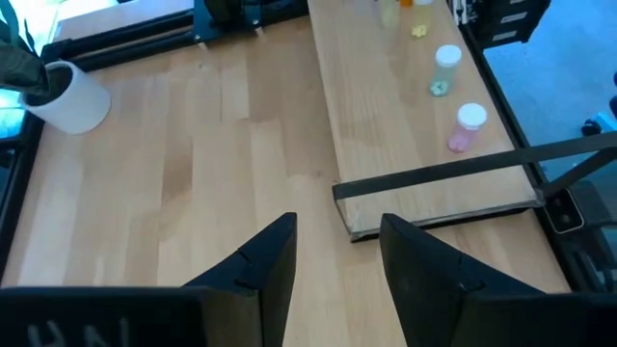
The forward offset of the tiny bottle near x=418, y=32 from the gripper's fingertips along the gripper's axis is 0.375 metres.
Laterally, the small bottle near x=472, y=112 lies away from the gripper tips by 0.147 metres to the right.
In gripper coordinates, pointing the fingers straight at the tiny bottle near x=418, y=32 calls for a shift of 0.137 metres to the right and 0.097 metres up.
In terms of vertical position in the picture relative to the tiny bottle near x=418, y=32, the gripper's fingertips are further down.
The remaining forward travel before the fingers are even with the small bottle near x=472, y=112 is 0.210 metres.
